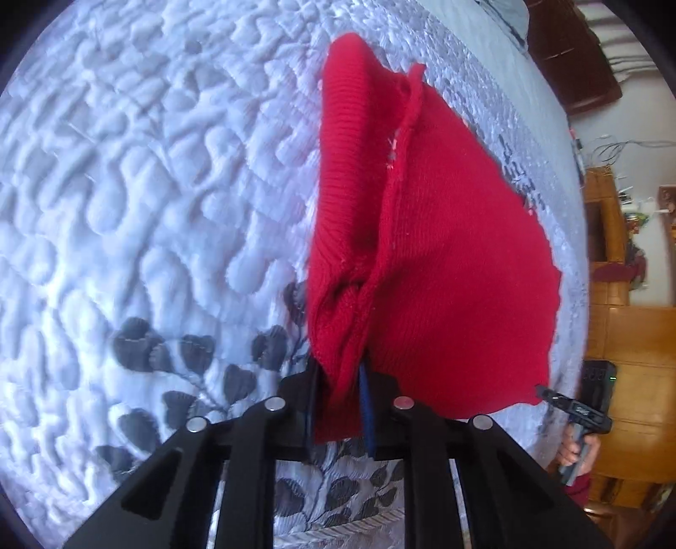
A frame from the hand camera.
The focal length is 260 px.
(1) Report the depth value at the point at (220, 259). I need it in centimeters.
Solution: 9.7
(2) Out of the point at (417, 212) and the point at (519, 324), which is closer in?
Solution: point at (417, 212)
(3) I need the depth offset of the point at (482, 112) relative to the point at (333, 165), please. I need it in centimeters.
Solution: 15.4
(4) How far does the camera sit from the point at (162, 216), in centimeters?
Solution: 8.2
